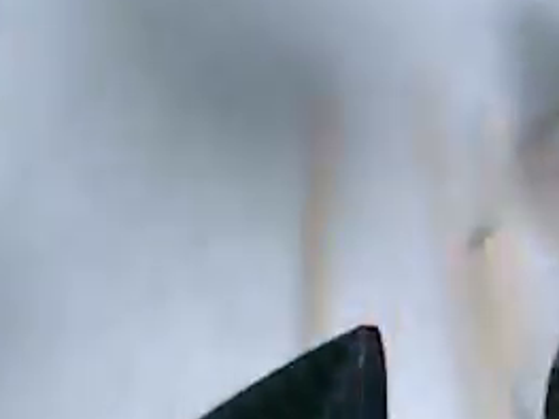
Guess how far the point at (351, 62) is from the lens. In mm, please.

244

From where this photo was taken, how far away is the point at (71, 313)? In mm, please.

223

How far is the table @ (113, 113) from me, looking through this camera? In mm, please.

235

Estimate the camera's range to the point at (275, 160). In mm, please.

236

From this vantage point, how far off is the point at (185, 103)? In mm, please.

237

